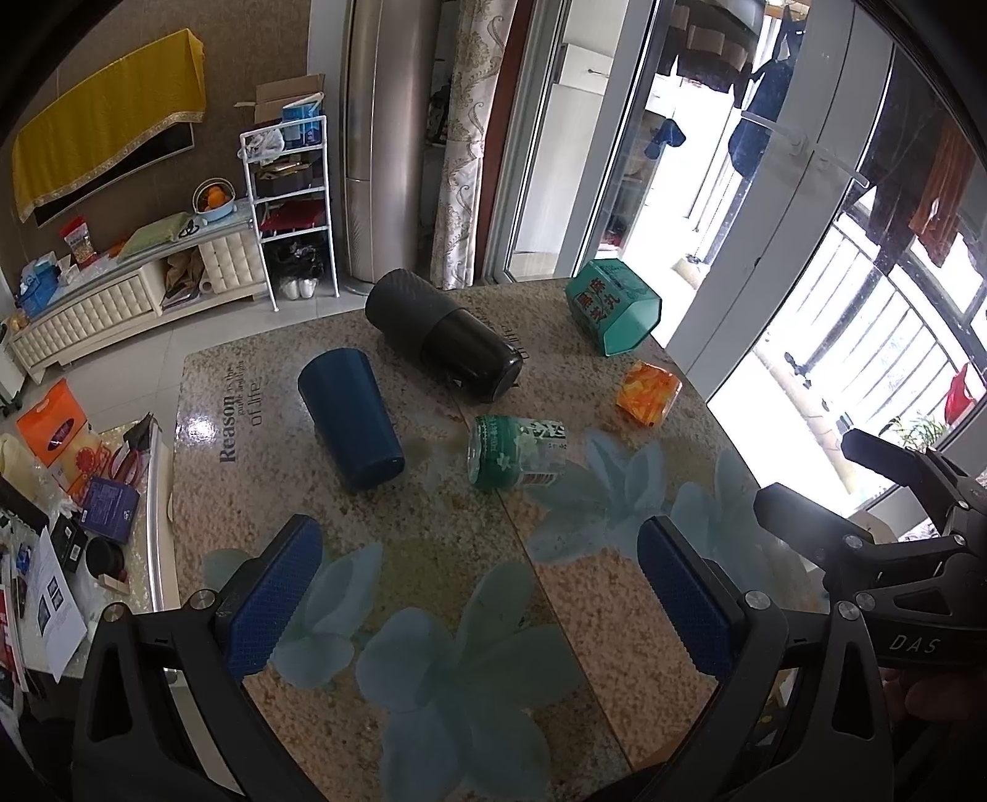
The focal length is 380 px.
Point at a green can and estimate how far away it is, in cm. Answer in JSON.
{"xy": [516, 451], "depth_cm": 30.0}
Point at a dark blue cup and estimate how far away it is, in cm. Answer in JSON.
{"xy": [350, 418], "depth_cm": 29.5}
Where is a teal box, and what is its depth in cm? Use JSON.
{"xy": [612, 313], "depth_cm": 41.3}
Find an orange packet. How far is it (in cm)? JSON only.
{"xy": [648, 393], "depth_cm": 37.5}
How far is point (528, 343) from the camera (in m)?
0.463
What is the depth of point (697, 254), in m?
2.021
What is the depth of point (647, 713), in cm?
22.7
